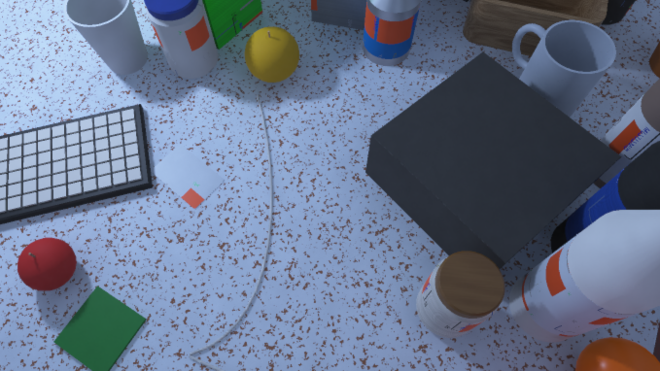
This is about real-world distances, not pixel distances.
Distance (the point at [622, 143], the point at [629, 260]) ... 24.3 centimeters
more distant of the tile seen at [100, 331] / the mug seen at [571, 52] ... the mug
nearer item, the point at [629, 260] vs the point at [520, 61] ... the point at [629, 260]
estimated depth of the point at [562, 88] ... 60.4 centimeters
lens-to-point at [114, 237] distance ... 59.2 centimeters
the point at [35, 320] → the tile seen at [100, 331] length ... 8.2 centimeters
camera range to the point at [622, 143] ... 55.9 centimeters
the mug seen at [571, 52] distance from the point at [114, 237] ... 62.9 centimeters
